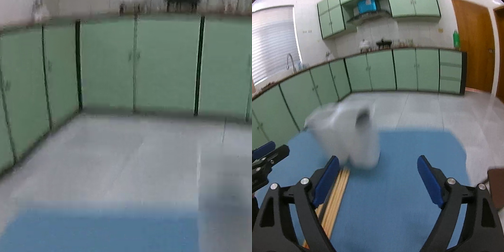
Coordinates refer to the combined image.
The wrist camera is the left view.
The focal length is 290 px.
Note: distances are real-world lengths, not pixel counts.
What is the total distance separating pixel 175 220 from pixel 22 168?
4.706 feet

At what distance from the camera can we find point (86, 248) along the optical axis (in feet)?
1.002

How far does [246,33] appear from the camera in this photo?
1715 millimetres

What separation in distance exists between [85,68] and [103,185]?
3.779 feet

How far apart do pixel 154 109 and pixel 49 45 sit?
2.950 feet

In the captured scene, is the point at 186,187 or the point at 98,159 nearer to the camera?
the point at 186,187

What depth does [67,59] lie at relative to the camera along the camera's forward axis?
2.097m

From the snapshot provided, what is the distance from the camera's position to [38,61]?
176.2 cm

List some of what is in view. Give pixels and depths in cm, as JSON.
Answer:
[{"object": "dark spoon bowl", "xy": [227, 208], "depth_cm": 17.3}]

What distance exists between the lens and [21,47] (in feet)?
5.184

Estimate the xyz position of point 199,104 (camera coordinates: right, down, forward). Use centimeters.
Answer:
(51.2, -15.3, 200.6)

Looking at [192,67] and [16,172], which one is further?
[192,67]

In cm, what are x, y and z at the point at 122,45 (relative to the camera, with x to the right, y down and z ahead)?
(-4.9, -57.8, 206.5)

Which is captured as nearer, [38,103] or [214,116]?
[38,103]

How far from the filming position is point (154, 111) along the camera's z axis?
2.148 meters

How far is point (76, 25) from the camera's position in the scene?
2.139 m

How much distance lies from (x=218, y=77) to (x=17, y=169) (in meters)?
1.391

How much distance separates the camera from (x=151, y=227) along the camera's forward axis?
326mm
